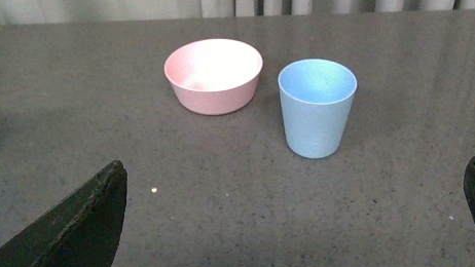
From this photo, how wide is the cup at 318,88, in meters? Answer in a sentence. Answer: From the image, the width of the cup at 318,88 is estimated at 0.068 m.
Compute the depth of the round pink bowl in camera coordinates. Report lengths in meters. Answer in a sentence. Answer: The round pink bowl appears at a camera distance of 0.561 m.
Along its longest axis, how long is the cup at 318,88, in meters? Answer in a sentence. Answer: The estimate for the length of the cup at 318,88 is 0.103 m.
